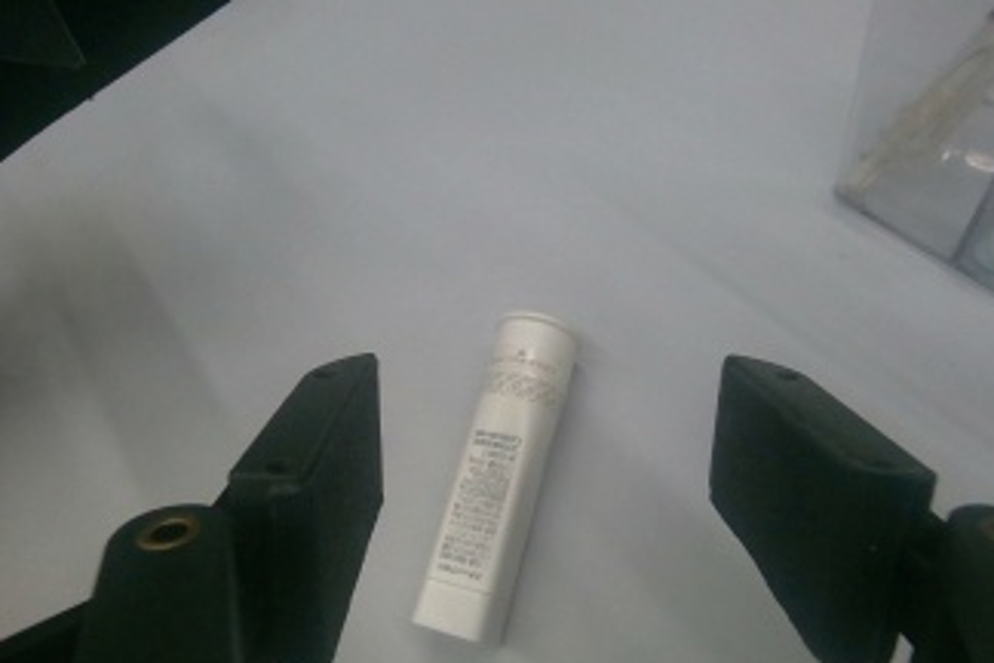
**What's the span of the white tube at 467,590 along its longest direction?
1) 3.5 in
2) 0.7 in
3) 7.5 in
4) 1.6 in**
1

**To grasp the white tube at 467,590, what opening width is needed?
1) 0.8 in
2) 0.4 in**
1

